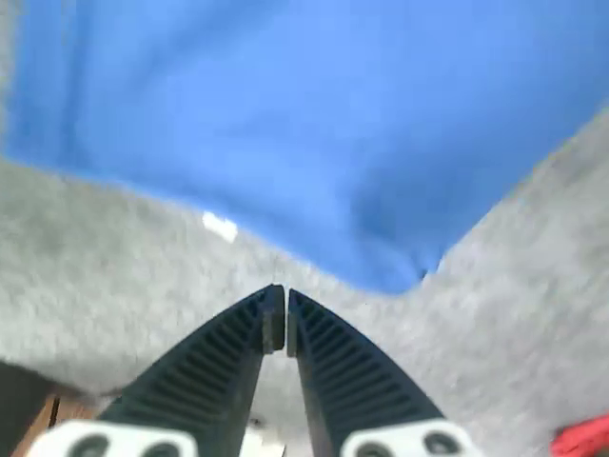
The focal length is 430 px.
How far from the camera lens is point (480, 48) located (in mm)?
142

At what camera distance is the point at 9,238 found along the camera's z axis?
0.650 ft

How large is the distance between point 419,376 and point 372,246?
9.4 centimetres

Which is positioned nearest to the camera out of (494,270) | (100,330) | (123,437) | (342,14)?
(123,437)

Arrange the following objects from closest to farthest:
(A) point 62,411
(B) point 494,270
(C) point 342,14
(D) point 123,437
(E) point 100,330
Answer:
(D) point 123,437, (C) point 342,14, (B) point 494,270, (E) point 100,330, (A) point 62,411

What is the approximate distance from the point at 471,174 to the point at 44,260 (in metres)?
0.196

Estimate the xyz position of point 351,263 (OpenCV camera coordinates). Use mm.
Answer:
(16, 15, 193)

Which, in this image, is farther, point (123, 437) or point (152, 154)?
point (152, 154)

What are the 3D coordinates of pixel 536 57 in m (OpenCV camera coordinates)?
(0.073, -0.057, 0.142)

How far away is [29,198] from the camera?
0.619 ft

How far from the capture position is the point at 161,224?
0.189 meters

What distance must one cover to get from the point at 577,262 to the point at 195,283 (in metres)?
0.174

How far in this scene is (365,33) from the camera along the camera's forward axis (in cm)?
14.0

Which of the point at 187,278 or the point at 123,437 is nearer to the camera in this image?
the point at 123,437

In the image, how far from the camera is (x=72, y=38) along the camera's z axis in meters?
0.151

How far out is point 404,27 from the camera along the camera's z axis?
13.9 cm

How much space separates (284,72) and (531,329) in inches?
6.65

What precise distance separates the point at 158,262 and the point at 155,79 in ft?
0.279

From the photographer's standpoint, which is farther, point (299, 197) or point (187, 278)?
point (187, 278)

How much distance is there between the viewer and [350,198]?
0.174 metres

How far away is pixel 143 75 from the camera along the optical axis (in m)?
0.155

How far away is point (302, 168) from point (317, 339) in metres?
0.080

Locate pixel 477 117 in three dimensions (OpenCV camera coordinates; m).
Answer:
(0.058, -0.040, 0.153)
